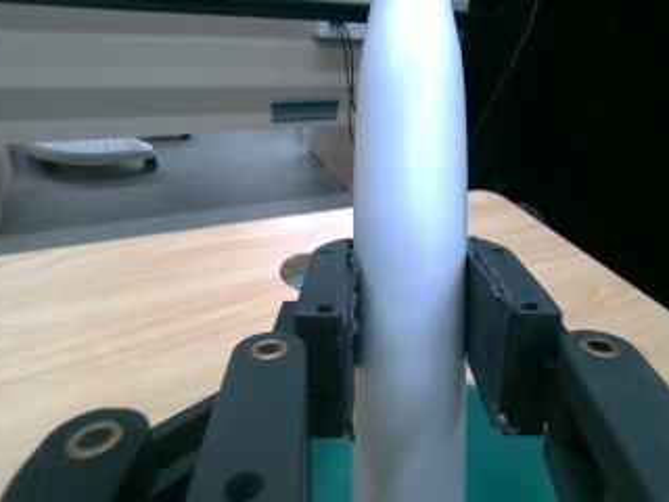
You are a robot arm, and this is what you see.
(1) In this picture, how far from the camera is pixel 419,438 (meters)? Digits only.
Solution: 0.090
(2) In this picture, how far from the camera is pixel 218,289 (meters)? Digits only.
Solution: 0.321
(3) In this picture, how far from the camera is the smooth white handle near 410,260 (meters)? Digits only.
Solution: 0.090
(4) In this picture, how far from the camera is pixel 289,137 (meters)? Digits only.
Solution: 2.243
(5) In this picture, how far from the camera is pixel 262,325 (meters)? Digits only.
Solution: 0.295
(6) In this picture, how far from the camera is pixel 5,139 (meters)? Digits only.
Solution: 1.150
